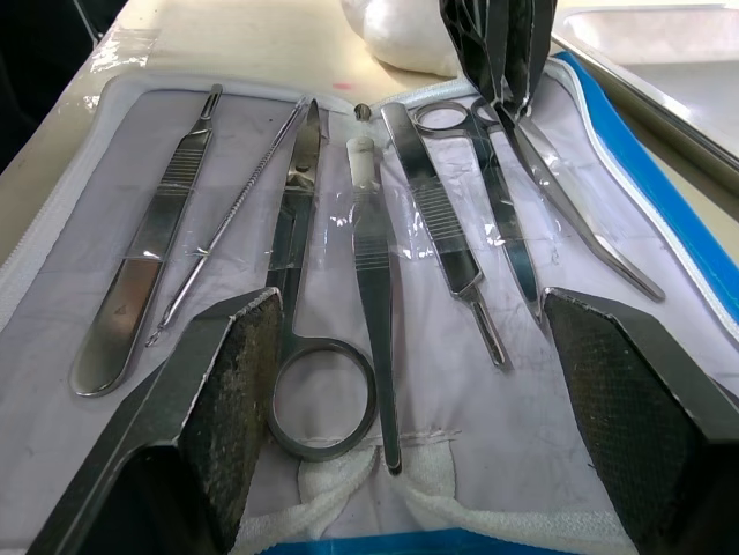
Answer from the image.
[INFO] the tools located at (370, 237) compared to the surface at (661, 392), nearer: the surface at (661, 392)
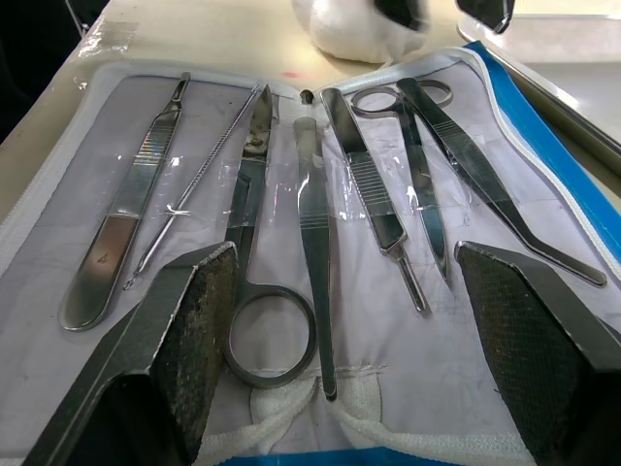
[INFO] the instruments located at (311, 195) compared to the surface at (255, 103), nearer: the instruments located at (311, 195)
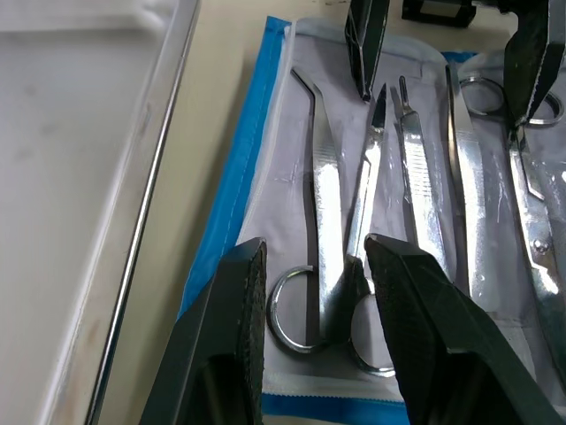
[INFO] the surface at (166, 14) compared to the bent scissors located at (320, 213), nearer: the bent scissors located at (320, 213)
